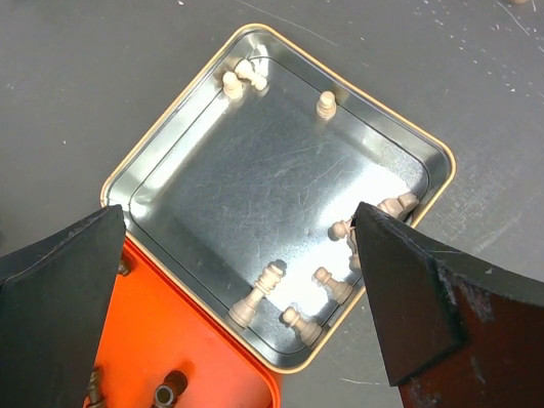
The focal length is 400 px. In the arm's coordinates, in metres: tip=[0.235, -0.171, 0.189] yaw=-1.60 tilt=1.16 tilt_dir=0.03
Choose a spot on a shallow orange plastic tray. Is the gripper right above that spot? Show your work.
Shallow orange plastic tray: pixel (158, 332)
Going straight down, the gripper lands at: (272, 249)
Gap right in the picture ≈ -0.089 m
Gap up in the picture ≈ -0.062 m
Picture right, in the arm's axes = (cos(yaw), sin(yaw)) = (cos(-1.60), sin(-1.60)) = (-0.029, -1.000)
Picture up, in the arm's axes = (-sin(yaw), cos(yaw)) = (1.000, -0.029)
Move = gap right × picture right + gap up × picture up = -0.089 × (-0.029, -1.000) + (-0.062) × (1.000, -0.029) = (-0.059, 0.091) m
Goal = tip + move = (0.235, -0.171) + (-0.059, 0.091) = (0.176, -0.080) m
Length of the move = √((-0.059)² + 0.091²) = 0.108 m
Lined up (within 0.02 m)? 0.108 ≥ 0.02, so no
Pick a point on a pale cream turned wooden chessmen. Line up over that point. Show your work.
Pale cream turned wooden chessmen: pixel (244, 311)
Going straight down, the gripper lands at: (272, 249)
Gap right in the picture ≈ -0.020 m
Gap up in the picture ≈ -0.044 m
Picture right, in the arm's axes = (cos(yaw), sin(yaw)) = (cos(-1.60), sin(-1.60)) = (-0.029, -1.000)
Picture up, in the arm's axes = (-sin(yaw), cos(yaw)) = (1.000, -0.029)
Move = gap right × picture right + gap up × picture up = -0.020 × (-0.029, -1.000) + (-0.044) × (1.000, -0.029) = (-0.043, 0.021) m
Goal = tip + move = (0.235, -0.171) + (-0.043, 0.021) = (0.192, -0.150) m
Length of the move = √((-0.043)² + 0.021²) = 0.048 m
Lined up before moving (within 0.02 m)? 0.048 ≥ 0.02, so no
